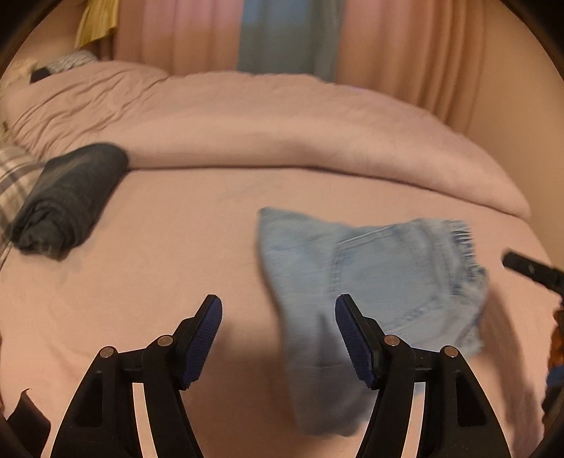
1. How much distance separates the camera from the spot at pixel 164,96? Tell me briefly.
That's 21.9 in.
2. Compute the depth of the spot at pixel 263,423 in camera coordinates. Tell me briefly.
Around 4.5 in.
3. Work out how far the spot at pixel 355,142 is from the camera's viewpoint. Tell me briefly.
Somewhere near 13.4 in.
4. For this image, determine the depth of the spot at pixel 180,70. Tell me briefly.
Looks like 32.8 in.
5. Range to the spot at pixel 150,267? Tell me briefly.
7.9 in or so.
